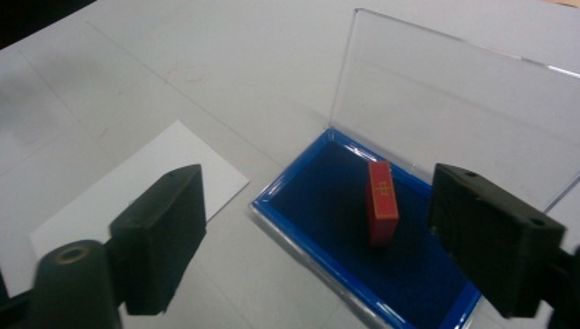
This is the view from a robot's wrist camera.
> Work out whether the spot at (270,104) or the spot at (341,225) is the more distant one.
spot at (270,104)
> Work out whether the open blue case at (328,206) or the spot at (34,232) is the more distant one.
spot at (34,232)
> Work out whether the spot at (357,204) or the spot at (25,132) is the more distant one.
spot at (25,132)
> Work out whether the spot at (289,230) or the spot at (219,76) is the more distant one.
spot at (219,76)
